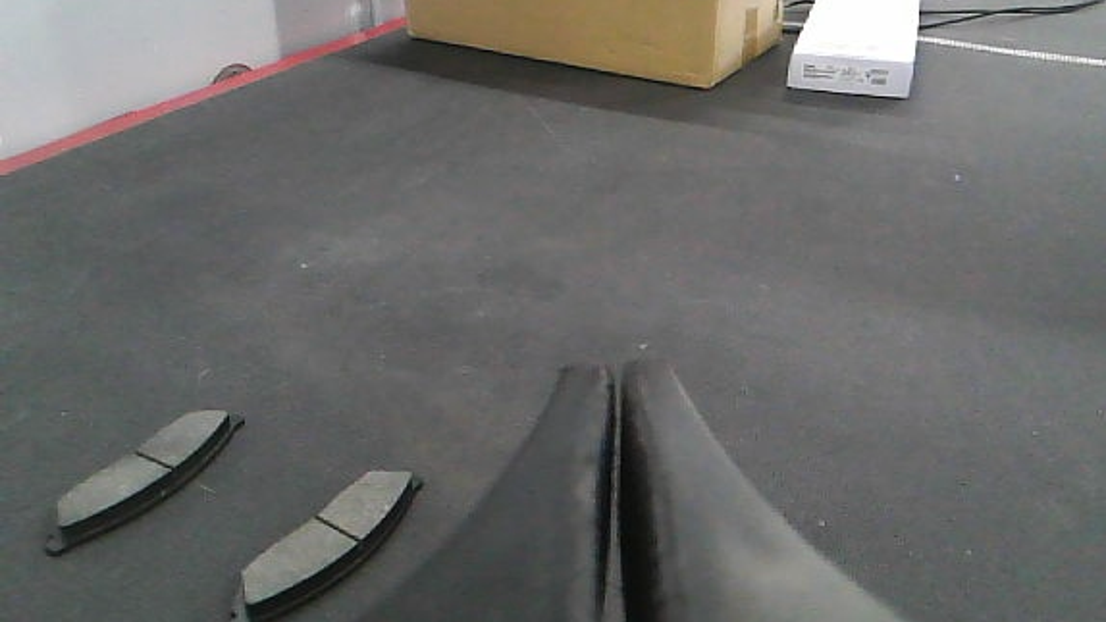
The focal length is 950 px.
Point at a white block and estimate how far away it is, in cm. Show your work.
Location: (858, 37)
Opposite edges: (806, 22), (916, 33)
Apparent size = sqrt((916 - 806)**2 + (33 - 22)**2) = 111 px
Actual size ~ 13.6 cm
Depth = focal length * actual size / apparent size = 950 * 13.6 / 111 = 116.4 cm
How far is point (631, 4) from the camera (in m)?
1.143
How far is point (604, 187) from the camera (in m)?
0.882
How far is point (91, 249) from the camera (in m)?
0.764
